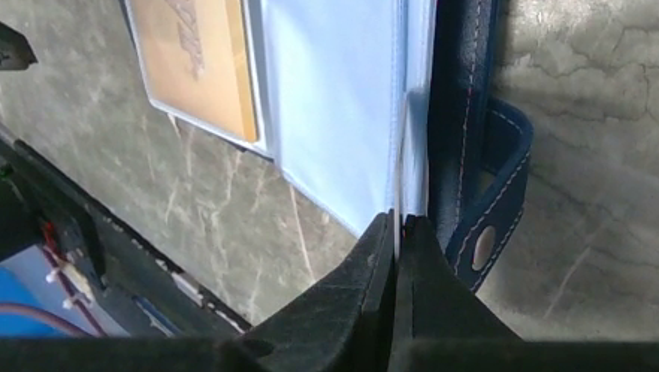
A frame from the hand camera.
Between the spot at pixel (496,247) and the spot at pixel (280,330), the one closer to the camera is the spot at pixel (280,330).
Between the spot at pixel (431,30) and the spot at pixel (157,362), the one closer to the camera is the spot at pixel (157,362).
Measured from the camera, the spot at pixel (499,136) is 0.153 m away.
The spot at pixel (496,251) appears at a camera distance of 0.159 m.
The camera sees the spot at pixel (652,293) at a depth of 0.147 m.
